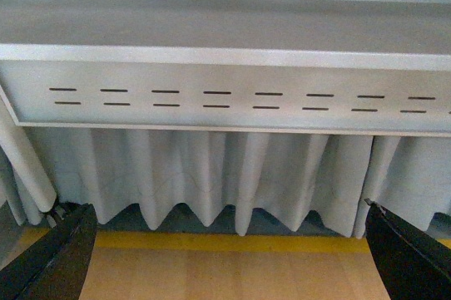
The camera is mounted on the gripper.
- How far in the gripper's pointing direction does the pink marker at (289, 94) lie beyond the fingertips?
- I can't find the pink marker in this picture.
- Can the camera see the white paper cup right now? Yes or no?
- No.
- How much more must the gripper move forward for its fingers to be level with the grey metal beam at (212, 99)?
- 0.419 m.
